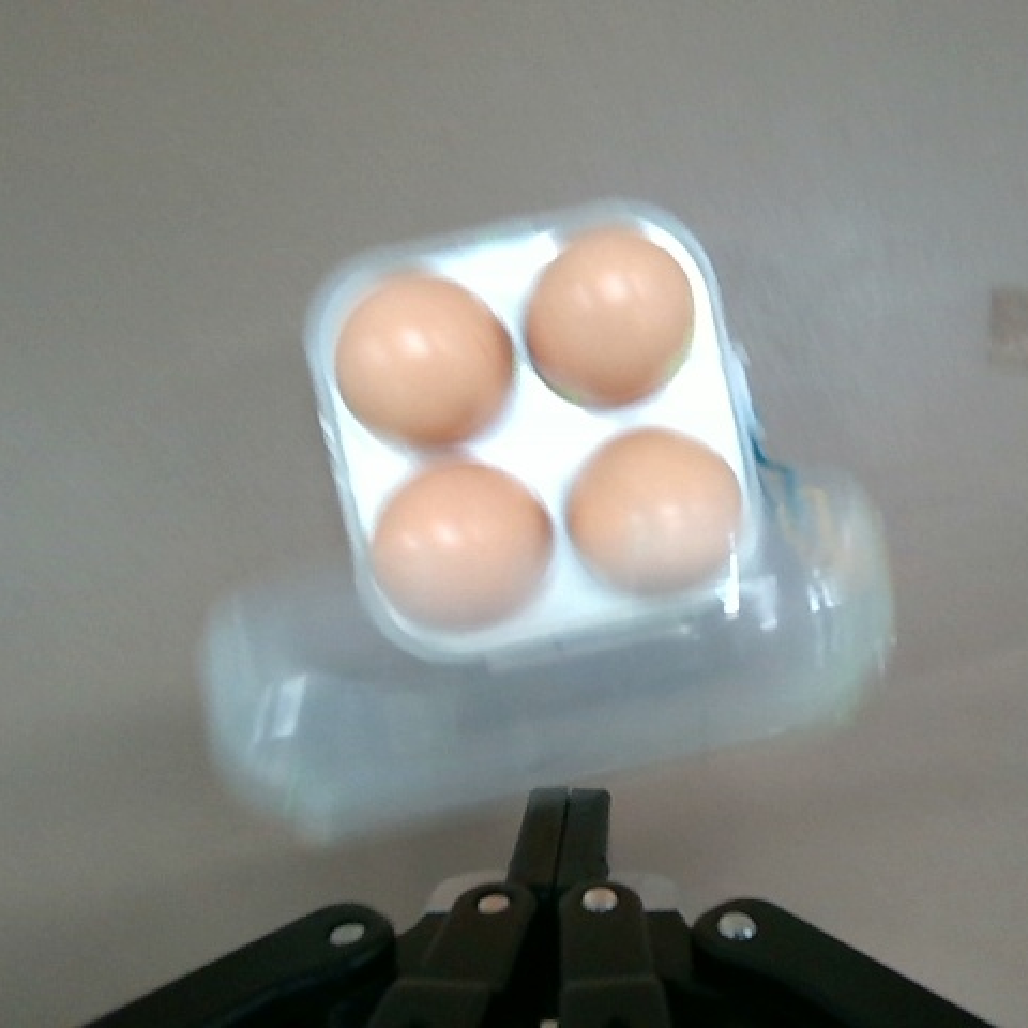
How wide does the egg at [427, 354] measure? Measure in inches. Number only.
1.7
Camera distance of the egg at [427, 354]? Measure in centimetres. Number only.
18.4
